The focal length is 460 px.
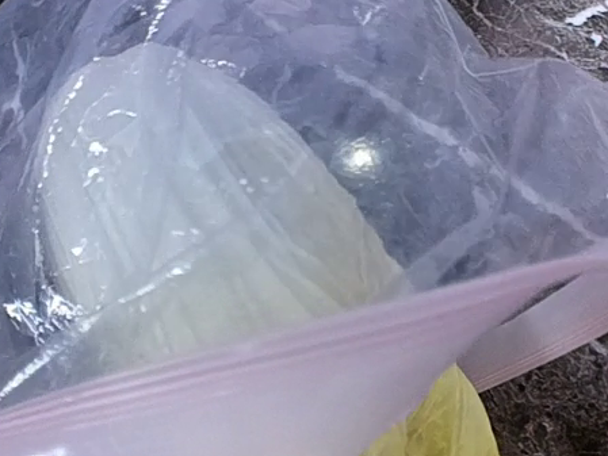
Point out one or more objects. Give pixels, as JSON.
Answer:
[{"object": "pale napa cabbage", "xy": [197, 234]}, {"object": "zipper", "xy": [318, 343]}]

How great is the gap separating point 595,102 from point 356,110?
0.105 m

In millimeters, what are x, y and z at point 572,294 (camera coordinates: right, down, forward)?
(90, 21, 136)

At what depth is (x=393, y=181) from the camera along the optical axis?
0.575ft

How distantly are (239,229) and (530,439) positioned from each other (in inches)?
5.47

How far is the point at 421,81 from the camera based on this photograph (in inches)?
7.11

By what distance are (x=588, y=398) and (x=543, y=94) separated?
4.85 inches

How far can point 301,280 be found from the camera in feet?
0.267

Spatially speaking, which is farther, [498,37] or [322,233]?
[498,37]

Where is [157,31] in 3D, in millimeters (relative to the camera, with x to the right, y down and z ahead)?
(-77, -106, 225)

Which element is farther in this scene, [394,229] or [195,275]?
[394,229]

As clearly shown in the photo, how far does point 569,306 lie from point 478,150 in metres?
0.067

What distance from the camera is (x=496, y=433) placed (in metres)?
0.150

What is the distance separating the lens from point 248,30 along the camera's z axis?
0.701ft

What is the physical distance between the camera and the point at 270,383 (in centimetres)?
6.3

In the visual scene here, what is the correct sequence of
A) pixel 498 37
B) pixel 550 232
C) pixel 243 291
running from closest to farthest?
pixel 243 291
pixel 550 232
pixel 498 37

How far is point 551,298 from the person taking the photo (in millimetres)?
140

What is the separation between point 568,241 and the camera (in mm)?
152
